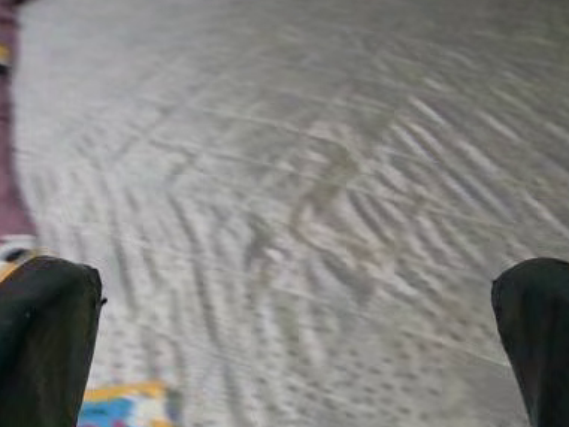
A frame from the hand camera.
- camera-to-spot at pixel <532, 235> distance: 26.7 inches
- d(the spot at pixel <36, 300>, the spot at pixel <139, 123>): 31.3 inches
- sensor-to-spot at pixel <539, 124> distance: 34.2 inches
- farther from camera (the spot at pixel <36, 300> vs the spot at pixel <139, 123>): the spot at pixel <139, 123>
